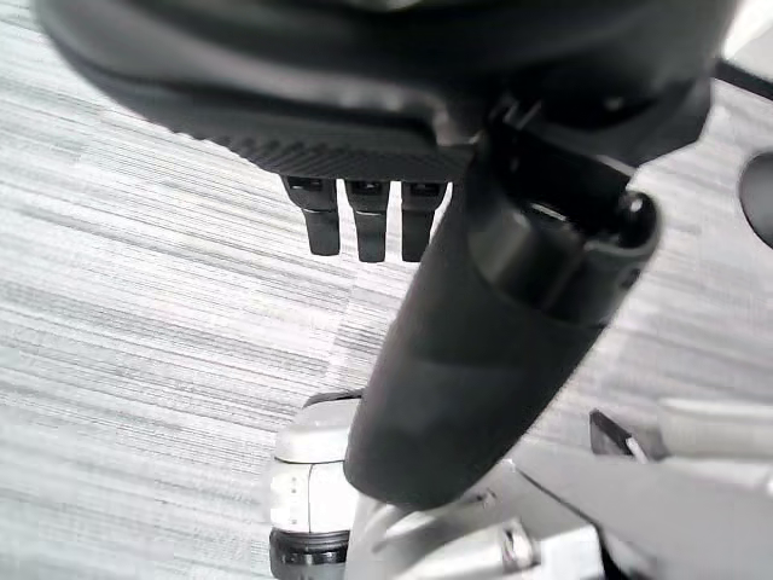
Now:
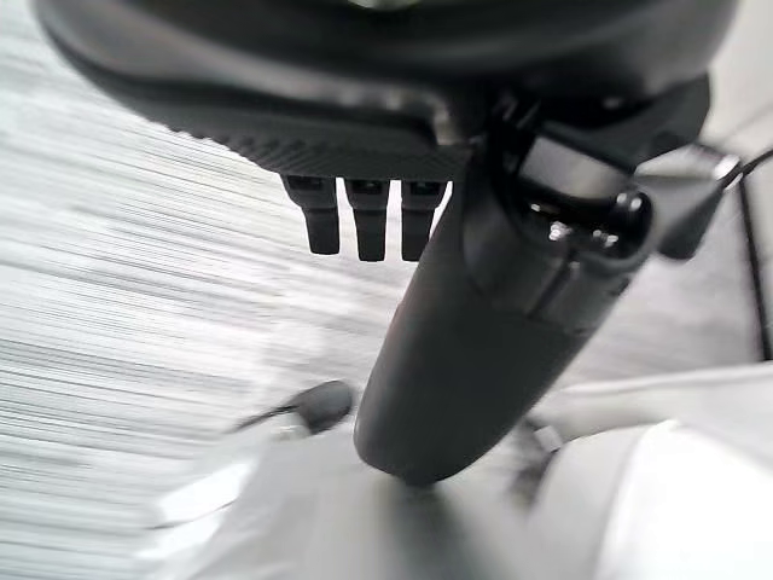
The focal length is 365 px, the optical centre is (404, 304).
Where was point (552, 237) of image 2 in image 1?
moved
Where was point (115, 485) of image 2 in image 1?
[206, 446]
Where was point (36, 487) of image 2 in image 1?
[140, 441]
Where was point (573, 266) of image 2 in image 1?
on the gripper
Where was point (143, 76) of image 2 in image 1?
on the gripper
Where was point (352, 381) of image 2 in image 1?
hidden
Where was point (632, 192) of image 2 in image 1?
on the gripper
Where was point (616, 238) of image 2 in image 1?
on the gripper
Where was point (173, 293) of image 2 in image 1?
[262, 272]
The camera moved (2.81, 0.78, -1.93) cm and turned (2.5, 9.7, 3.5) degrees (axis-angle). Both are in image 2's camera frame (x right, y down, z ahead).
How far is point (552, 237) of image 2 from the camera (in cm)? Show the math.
In image 1: it moved, so can't triangulate
Estimated depth ~ 5.7 cm
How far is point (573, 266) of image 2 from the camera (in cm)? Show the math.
In image 1: it moves with the camera, so can't triangulate
Estimated depth ~ 5.7 cm
